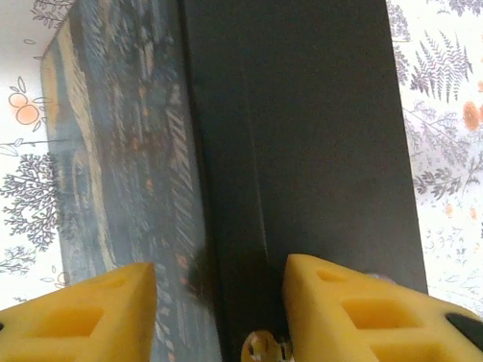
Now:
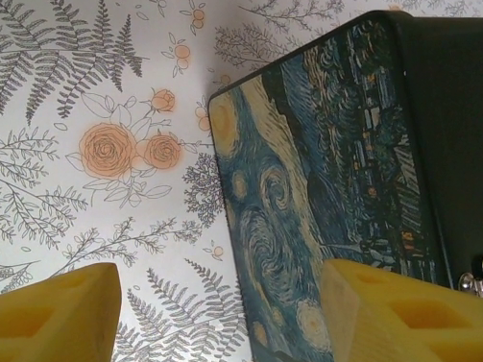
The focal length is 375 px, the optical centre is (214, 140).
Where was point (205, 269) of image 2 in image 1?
hidden
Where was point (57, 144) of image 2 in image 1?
out of view
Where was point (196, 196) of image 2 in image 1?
[22, 212]
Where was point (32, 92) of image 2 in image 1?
out of view
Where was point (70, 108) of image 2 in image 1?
out of view
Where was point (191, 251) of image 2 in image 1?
[22, 285]
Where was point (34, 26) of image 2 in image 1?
out of view
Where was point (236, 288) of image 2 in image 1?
hidden
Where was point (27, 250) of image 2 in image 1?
out of view
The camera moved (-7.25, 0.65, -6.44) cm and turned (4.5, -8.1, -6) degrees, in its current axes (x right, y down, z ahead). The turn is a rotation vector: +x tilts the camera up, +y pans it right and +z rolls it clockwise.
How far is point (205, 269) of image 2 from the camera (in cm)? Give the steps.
Match in image 1: hidden, so can't triangulate
Depth ≈ 29.1 cm
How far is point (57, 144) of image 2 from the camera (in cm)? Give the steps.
Match in image 1: out of view, so can't triangulate
Depth ≈ 25.9 cm
